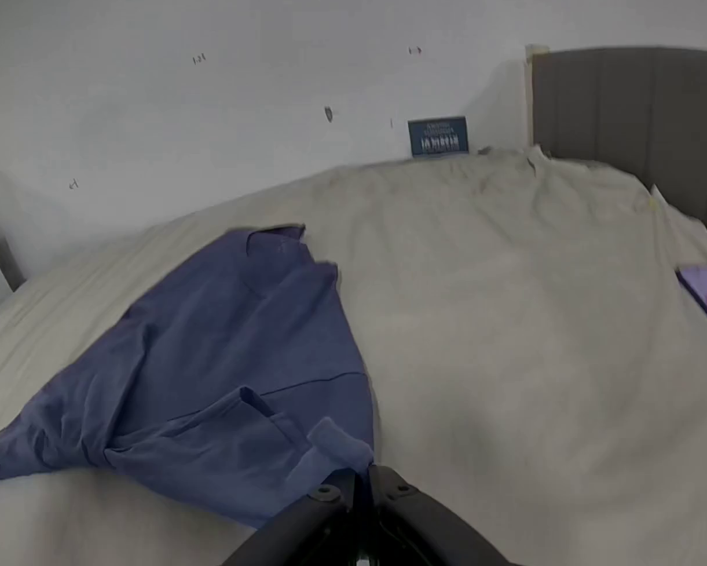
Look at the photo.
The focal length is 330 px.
| the spot at 585,152 camera depth | 567 millimetres. |
| the spot at 482,274 distance to camera | 323 millimetres. |
| deeper of the spot at 473,113 and the spot at 297,414 | The spot at 473,113. |
| line length the spot at 577,127 to the spot at 585,152 | 67 millimetres. |
| depth of the spot at 307,321 | 306 millimetres. |
